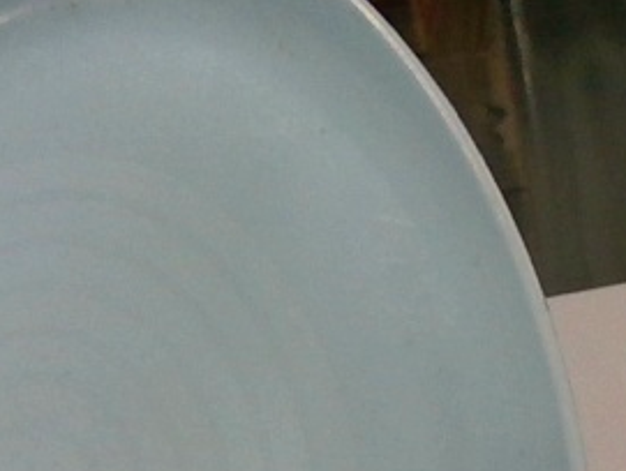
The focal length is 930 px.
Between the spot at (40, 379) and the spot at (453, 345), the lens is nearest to the spot at (453, 345).
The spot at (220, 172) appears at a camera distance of 0.13 metres.
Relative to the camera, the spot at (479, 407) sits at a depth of 0.10 metres.
